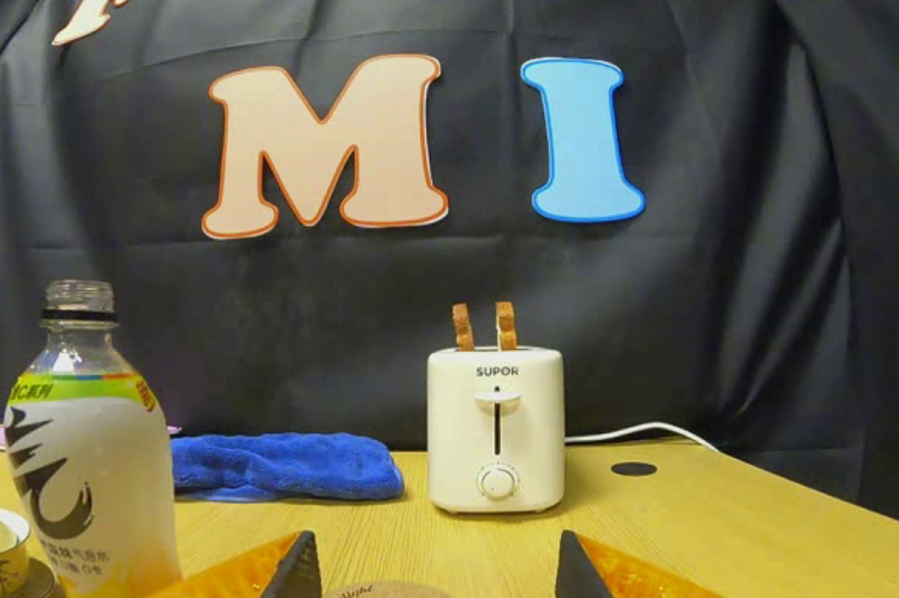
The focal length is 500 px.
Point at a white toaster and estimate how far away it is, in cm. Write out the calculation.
Position in the image: (493, 386)
Edge pixels: (428, 429), (563, 429)
Size in the image = 563 - 428 = 135 px
Physical size ≈ 14.5 cm
Depth = focal length × physical size / size in the image = 500 × 14.5 / 135 = 53.7 cm
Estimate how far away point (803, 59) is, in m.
0.852
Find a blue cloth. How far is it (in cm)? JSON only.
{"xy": [233, 467], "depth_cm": 56.0}
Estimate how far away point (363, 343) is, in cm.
86.1
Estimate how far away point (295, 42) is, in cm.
86.4
